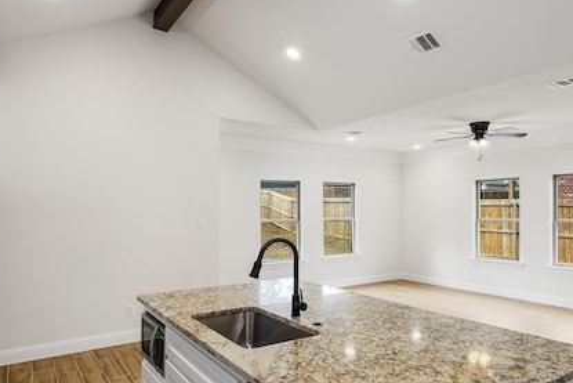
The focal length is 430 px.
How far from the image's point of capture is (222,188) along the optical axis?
6.45 m

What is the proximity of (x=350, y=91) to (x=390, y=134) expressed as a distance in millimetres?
1793

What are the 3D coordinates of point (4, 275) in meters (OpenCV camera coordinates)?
(-2.56, 0.78, 4.01)

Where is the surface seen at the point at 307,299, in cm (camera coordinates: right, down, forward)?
(12, 61, 236)

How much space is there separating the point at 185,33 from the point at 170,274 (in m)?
2.71

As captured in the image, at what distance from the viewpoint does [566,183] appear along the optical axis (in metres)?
6.10

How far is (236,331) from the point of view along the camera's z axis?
2.21 m

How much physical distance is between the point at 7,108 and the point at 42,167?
0.59 meters

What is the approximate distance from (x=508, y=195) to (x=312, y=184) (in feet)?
10.7

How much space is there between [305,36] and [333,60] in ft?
1.22

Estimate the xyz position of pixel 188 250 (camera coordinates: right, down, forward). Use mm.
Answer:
(-1098, 680, 4869)

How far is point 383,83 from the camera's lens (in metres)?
4.44

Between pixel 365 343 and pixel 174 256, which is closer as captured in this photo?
pixel 365 343

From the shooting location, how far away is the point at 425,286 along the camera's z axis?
7.65 meters

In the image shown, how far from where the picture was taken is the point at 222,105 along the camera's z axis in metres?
5.22

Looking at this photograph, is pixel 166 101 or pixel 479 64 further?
pixel 166 101

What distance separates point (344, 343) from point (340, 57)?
3.35 metres

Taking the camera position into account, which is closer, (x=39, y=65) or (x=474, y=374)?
(x=474, y=374)

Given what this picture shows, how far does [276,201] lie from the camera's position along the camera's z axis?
7118 millimetres

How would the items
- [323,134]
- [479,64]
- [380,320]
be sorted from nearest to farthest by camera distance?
[380,320] → [479,64] → [323,134]

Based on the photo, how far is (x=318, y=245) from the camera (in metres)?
7.40

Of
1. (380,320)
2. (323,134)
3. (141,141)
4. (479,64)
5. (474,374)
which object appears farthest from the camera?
(323,134)

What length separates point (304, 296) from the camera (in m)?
2.43
